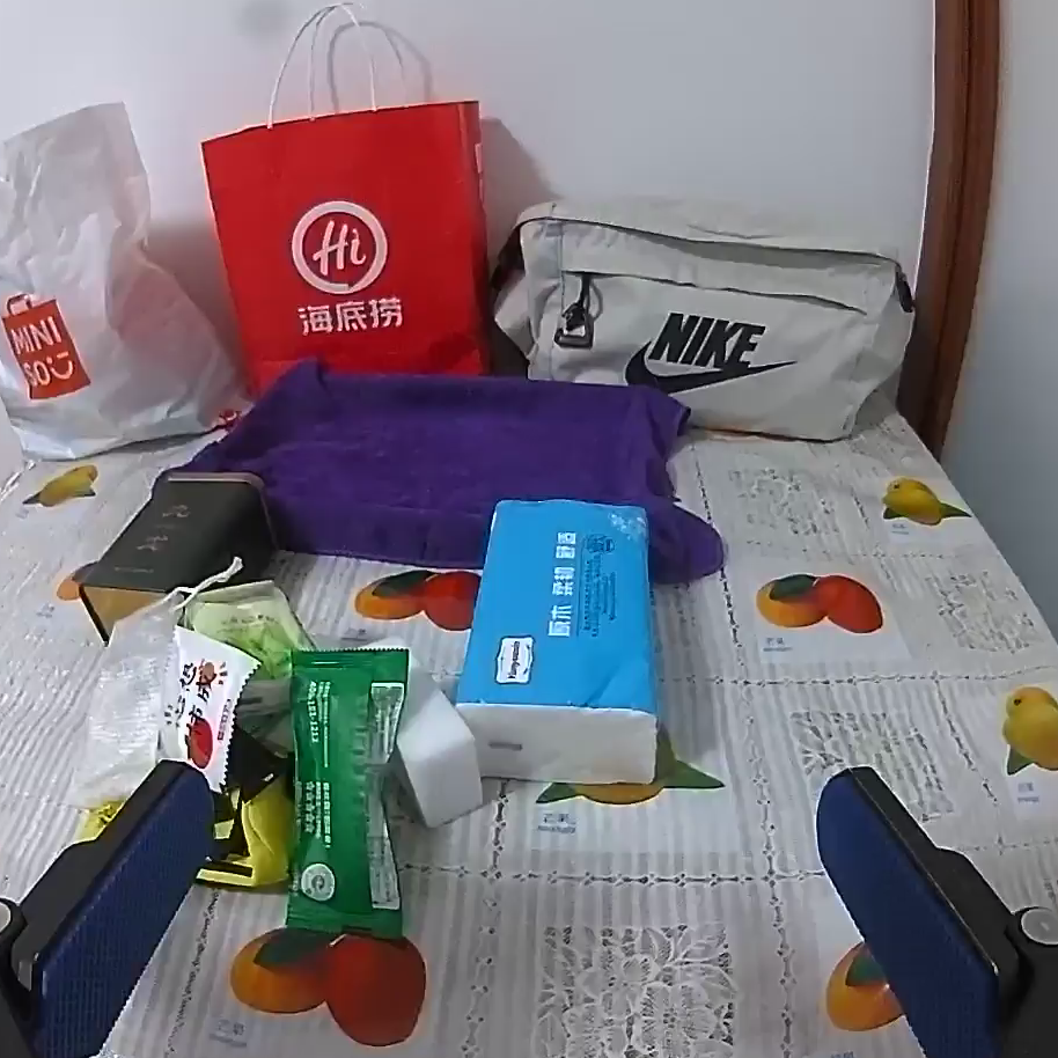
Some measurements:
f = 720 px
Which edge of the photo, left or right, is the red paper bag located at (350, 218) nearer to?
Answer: left
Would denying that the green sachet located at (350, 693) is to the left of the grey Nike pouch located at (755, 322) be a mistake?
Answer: yes
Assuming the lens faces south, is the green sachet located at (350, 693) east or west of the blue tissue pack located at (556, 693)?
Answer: east
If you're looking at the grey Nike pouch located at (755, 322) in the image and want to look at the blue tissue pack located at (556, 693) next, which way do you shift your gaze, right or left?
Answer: left
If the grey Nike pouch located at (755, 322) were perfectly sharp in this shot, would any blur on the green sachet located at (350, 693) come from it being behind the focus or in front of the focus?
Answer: in front of the focus
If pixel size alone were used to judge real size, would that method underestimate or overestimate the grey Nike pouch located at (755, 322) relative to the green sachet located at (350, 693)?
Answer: underestimate
